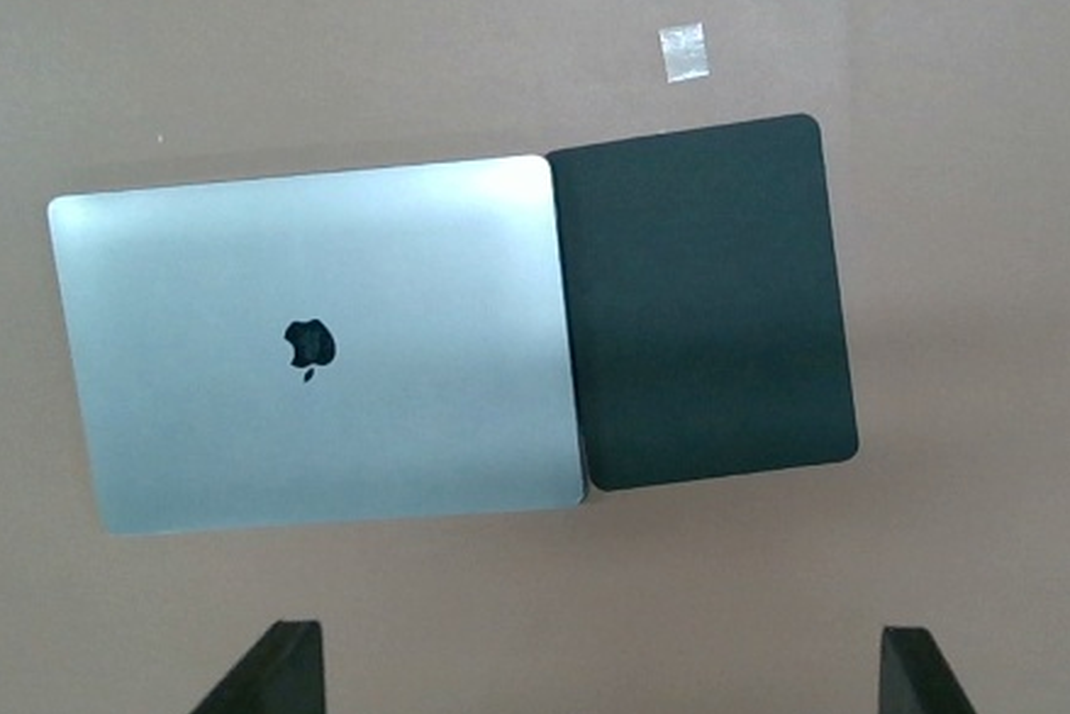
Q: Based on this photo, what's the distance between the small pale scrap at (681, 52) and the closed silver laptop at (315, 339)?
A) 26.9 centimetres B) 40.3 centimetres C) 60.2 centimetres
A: A
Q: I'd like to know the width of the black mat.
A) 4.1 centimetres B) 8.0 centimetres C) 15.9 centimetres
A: C
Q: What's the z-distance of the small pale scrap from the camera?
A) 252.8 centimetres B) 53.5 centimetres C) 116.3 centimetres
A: B
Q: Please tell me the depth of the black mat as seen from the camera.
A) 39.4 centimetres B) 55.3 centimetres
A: B
